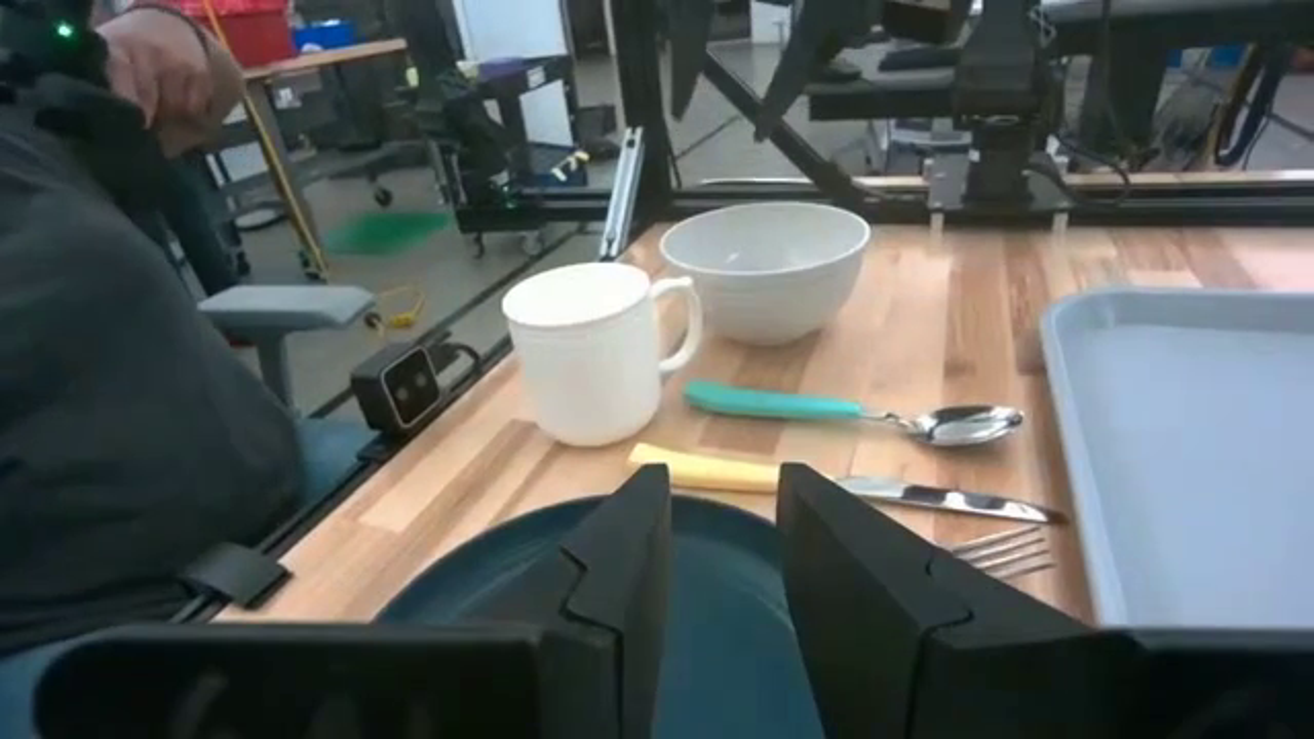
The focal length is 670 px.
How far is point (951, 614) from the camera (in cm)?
6.0
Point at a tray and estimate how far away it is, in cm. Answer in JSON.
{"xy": [1179, 362], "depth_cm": 40.9}
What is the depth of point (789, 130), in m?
0.683
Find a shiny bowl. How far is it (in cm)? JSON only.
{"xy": [768, 247], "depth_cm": 54.7}
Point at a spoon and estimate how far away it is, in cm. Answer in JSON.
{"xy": [959, 423], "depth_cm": 36.6}
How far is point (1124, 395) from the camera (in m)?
0.388
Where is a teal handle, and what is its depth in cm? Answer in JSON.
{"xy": [723, 399], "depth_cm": 42.1}
